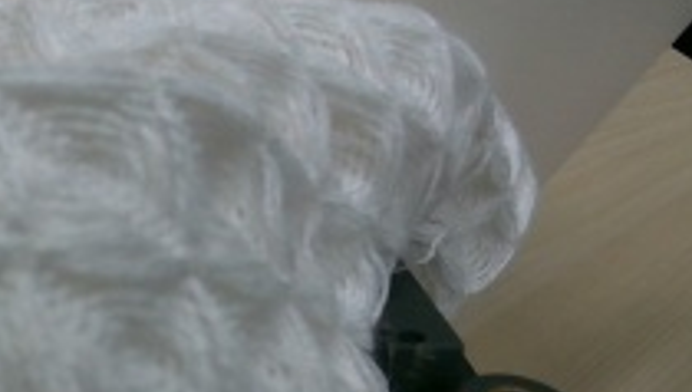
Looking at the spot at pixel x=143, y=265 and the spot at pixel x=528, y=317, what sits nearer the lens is the spot at pixel x=143, y=265.
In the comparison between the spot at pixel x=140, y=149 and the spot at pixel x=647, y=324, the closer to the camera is the spot at pixel x=140, y=149.
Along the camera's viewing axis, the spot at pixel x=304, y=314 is 70 mm out.
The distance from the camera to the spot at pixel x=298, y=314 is 70 mm.
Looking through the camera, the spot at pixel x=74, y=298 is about 56 mm away.
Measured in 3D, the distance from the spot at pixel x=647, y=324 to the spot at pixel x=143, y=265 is 278 mm.
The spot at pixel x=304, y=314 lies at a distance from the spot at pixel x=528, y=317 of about 220 mm.
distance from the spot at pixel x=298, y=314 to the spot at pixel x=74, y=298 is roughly 23 mm
